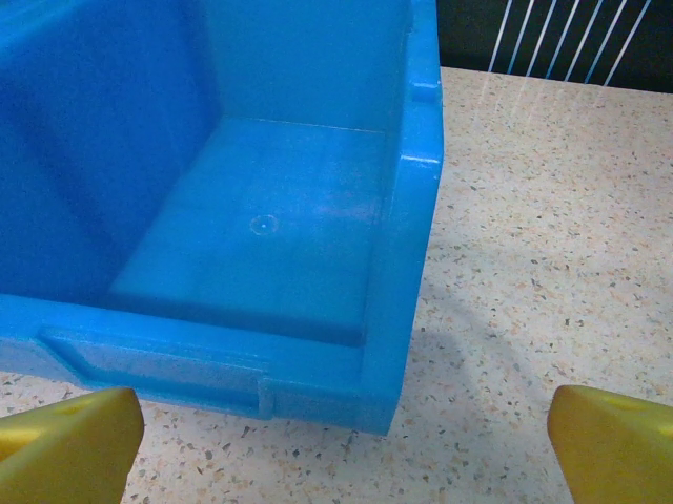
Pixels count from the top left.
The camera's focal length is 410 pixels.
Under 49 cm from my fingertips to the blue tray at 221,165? yes
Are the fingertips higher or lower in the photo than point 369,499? higher
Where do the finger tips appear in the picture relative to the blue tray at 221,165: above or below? below
